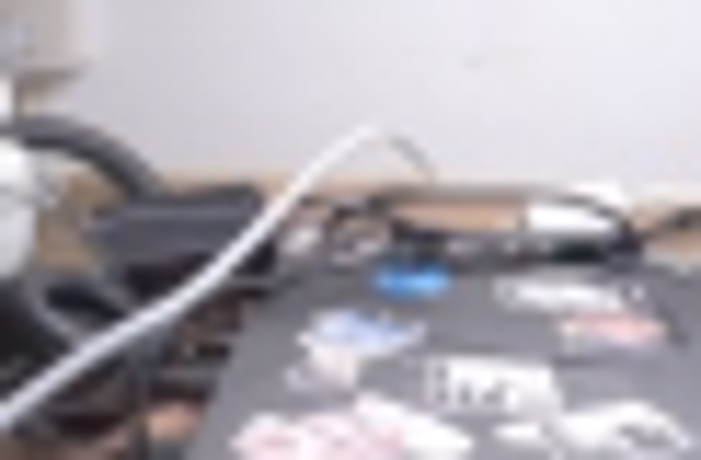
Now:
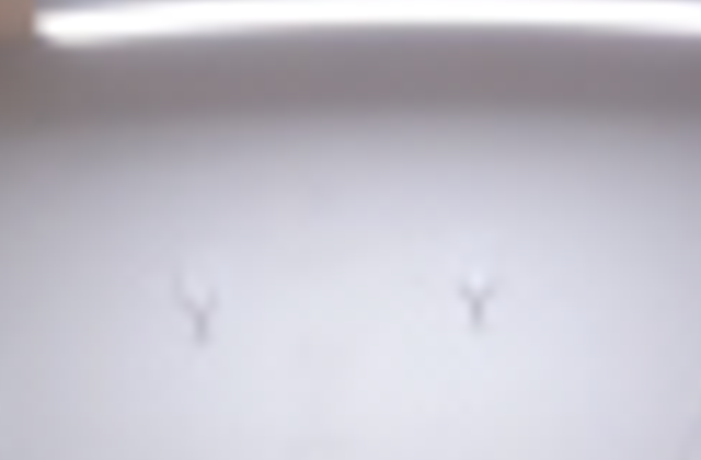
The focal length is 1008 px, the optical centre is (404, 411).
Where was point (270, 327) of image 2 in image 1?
out of view
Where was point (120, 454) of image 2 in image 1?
[272, 57]
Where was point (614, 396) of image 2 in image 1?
out of view
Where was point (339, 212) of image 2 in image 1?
out of view
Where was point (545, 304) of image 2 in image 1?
out of view
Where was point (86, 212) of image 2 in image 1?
out of view
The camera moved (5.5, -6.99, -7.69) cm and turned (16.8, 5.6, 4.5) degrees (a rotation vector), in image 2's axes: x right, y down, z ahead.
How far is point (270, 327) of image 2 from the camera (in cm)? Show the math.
Same point in image 1: out of view, so can't triangulate
Estimated depth ≈ 79.0 cm
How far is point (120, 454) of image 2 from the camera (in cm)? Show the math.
Same point in image 1: (272, 57)
Lens distortion: too large to triangulate
Estimated depth ≈ 79.9 cm
